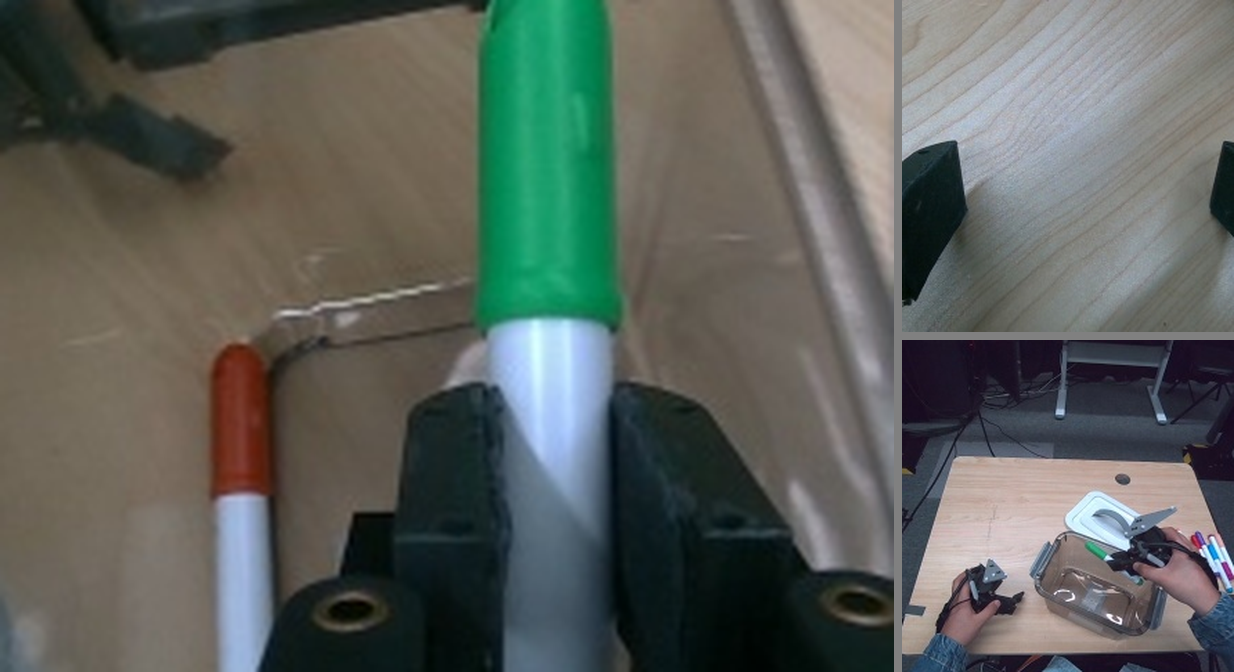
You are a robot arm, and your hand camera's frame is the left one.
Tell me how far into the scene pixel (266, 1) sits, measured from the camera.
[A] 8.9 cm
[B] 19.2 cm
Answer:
B
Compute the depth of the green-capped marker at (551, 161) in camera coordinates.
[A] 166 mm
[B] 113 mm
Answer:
B
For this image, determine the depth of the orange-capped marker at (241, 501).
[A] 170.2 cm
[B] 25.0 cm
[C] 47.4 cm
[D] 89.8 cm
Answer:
B
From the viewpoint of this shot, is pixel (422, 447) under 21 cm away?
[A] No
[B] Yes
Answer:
B
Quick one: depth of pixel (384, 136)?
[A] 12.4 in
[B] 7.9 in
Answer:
A
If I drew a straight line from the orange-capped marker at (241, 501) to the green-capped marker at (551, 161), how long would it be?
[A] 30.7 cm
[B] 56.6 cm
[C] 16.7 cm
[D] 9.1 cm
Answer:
C
